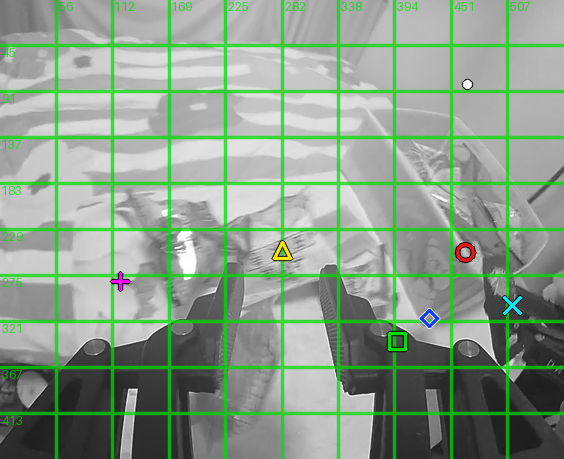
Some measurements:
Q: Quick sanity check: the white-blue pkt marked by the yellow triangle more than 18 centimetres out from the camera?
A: Yes
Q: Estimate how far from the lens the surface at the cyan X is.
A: 20.2 centimetres
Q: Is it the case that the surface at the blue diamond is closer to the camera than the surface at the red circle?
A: No
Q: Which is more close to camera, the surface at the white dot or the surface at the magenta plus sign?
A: The surface at the magenta plus sign
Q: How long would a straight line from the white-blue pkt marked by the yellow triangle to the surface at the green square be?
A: 23.9 centimetres
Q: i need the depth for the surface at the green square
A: 7.2 centimetres
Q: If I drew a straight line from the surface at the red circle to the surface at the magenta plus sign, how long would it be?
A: 39.0 centimetres
